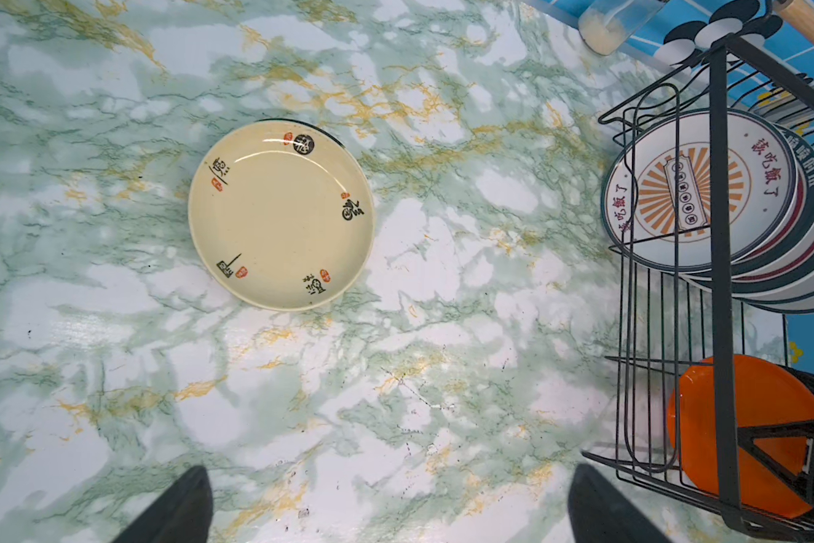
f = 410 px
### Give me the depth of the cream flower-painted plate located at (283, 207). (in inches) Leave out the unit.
14.0

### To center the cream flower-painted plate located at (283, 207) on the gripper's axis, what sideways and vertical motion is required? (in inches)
left: 3.3, then down: 1.5

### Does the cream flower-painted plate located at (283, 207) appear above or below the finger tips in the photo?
above

